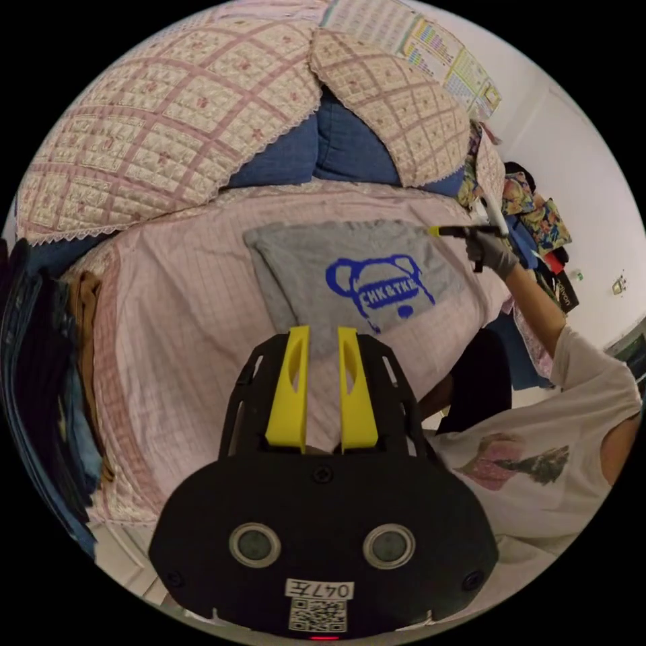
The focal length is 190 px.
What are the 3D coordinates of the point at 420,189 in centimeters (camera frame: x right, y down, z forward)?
(50.2, -74.5, 76.9)

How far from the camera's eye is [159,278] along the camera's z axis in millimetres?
279

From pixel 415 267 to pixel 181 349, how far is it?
0.57 m

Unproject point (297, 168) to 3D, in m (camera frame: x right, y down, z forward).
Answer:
(-0.091, -0.503, 0.461)

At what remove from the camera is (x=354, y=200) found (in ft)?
1.72

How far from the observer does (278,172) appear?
1.437 ft

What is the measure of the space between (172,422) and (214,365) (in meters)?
0.12

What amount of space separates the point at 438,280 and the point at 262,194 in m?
0.57

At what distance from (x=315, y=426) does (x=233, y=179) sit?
616 mm

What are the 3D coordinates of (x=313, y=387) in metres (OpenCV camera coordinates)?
(-0.021, 0.093, 0.296)

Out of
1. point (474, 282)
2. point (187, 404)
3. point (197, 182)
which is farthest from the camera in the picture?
point (474, 282)

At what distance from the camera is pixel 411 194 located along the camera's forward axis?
0.72 metres

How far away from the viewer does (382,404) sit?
0.241ft

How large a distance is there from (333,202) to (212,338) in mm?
497

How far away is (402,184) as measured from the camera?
0.68 meters

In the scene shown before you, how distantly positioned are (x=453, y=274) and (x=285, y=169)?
63.5 centimetres

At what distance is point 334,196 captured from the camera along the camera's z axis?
508mm

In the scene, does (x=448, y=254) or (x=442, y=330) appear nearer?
(x=442, y=330)

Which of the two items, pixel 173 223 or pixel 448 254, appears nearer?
pixel 173 223

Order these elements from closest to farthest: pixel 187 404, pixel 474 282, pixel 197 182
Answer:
pixel 187 404
pixel 197 182
pixel 474 282

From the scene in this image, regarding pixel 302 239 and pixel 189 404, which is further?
pixel 302 239

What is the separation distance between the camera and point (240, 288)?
1.074 ft

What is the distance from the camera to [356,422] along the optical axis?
0.221ft
